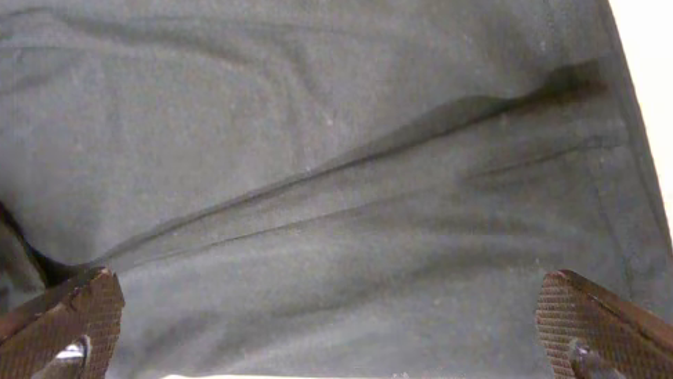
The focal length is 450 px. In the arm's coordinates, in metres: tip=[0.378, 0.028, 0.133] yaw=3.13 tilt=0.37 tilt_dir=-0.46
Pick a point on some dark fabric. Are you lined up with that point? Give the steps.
Dark fabric: at (282, 101)
Going straight down, the gripper lands at: (424, 127)
Offset right in the picture ≈ -0.078 m
Offset up in the picture ≈ 0.007 m
Picture right, in the arm's axes = (cos(yaw), sin(yaw)) = (cos(3.13), sin(3.13)) = (-1.000, 0.012)
Picture up, in the arm's axes = (-sin(yaw), cos(yaw)) = (-0.012, -1.000)
Move = offset right * picture right + offset up * picture up = -0.078 * (-1.000, 0.012) + 0.007 * (-0.012, -1.000) = (0.078, -0.008) m
Goal = tip + move = (0.378, 0.028) + (0.078, -0.008) = (0.456, 0.020) m
Distance to move = sqrt(0.078^2 + (-0.008)^2) = 0.078 m
Lined up (within 0.02 m)? 0.078 >= 0.02, so no
